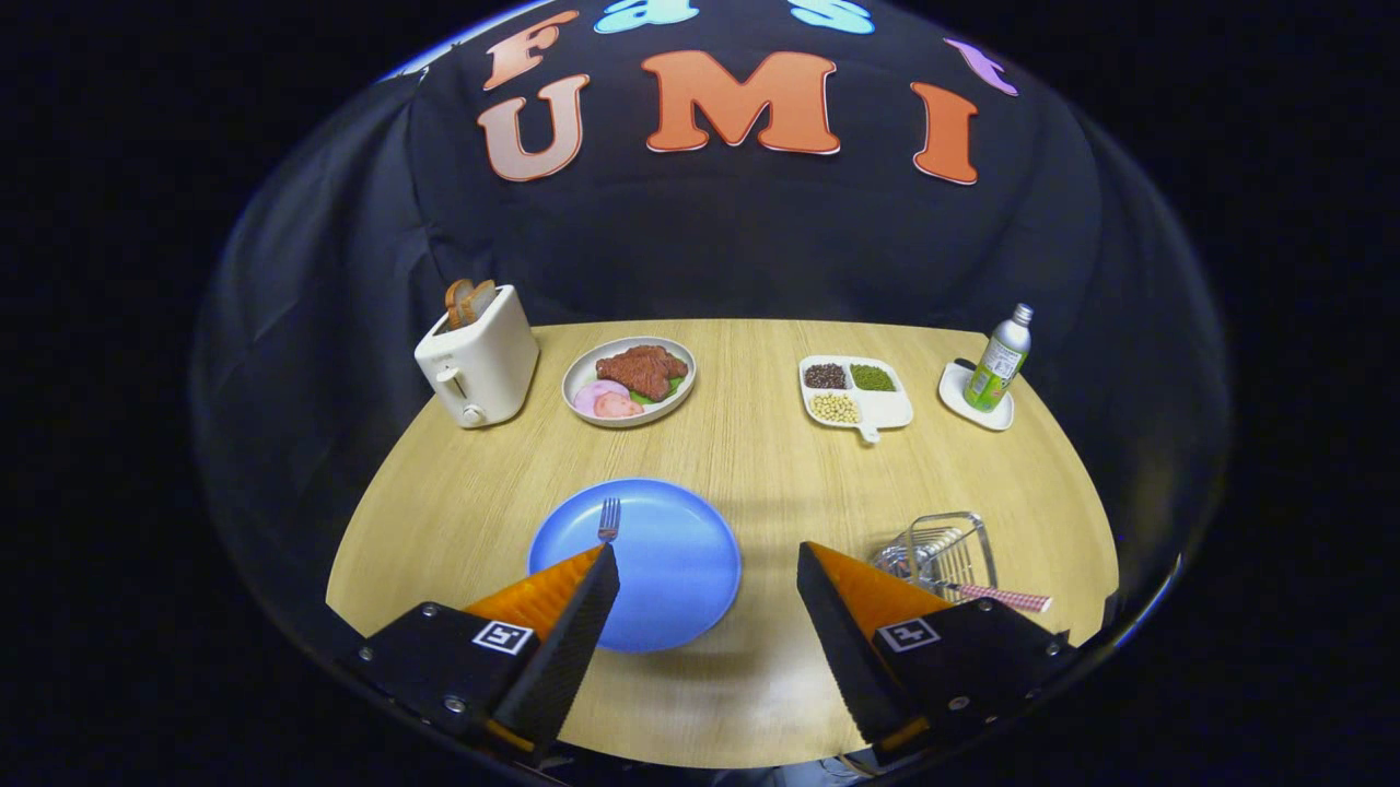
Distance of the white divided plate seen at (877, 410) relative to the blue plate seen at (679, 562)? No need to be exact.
13 inches
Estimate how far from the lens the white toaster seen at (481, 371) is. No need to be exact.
16 inches
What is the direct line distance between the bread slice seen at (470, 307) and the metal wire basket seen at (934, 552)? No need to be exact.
25 inches
